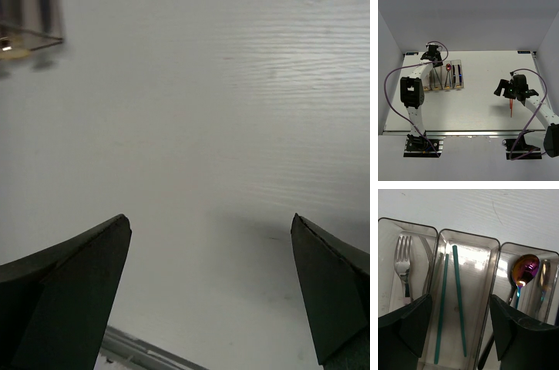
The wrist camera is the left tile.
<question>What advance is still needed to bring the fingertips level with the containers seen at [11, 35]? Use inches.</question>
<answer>8 in.</answer>
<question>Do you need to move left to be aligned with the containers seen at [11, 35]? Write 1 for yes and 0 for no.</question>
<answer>1</answer>
